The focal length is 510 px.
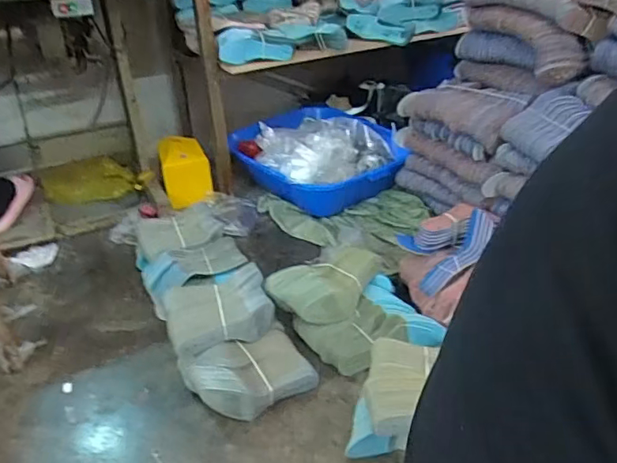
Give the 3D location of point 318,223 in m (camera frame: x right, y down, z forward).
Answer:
(0.032, -0.023, 1.573)

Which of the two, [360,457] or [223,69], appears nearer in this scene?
[360,457]

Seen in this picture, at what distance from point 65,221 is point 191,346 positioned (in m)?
0.850

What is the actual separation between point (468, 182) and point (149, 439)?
105.4cm

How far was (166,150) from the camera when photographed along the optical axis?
1.792 meters

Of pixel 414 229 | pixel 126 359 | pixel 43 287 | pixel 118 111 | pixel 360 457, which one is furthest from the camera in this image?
pixel 118 111

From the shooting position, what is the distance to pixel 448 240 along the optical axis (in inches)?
49.86

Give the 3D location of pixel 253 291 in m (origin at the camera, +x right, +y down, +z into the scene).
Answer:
(-0.129, 0.141, 1.191)

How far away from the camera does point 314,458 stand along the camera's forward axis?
0.970 metres

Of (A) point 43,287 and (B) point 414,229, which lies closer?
(A) point 43,287

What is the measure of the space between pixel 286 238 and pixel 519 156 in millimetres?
721

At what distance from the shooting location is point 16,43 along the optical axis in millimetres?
1538

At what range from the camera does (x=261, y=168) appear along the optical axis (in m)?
1.714

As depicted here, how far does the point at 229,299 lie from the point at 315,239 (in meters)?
0.476

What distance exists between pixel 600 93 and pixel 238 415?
1.161 meters

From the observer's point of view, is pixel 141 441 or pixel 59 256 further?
pixel 59 256

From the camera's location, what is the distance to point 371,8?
1773 millimetres

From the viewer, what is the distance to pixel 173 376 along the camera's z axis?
1.134 m

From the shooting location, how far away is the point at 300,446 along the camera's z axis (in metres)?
0.993

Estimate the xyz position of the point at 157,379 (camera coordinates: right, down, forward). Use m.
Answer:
(-0.336, 0.330, 1.135)

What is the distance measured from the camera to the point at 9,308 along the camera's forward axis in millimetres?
1352

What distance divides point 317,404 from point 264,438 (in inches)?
5.29

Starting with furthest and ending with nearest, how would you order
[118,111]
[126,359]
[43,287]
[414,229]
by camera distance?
[118,111], [414,229], [43,287], [126,359]
